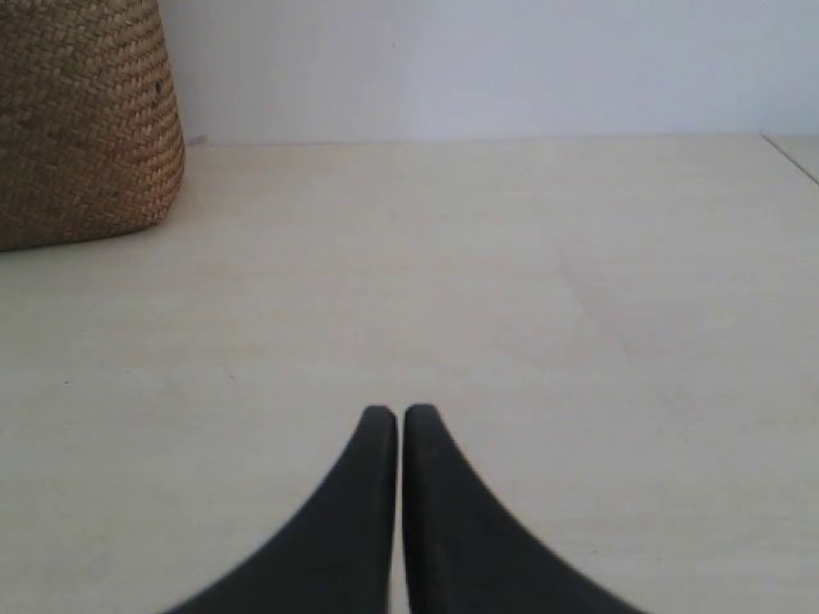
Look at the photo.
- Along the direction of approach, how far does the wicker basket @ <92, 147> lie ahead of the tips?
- 365 millimeters
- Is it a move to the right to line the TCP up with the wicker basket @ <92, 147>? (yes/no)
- No
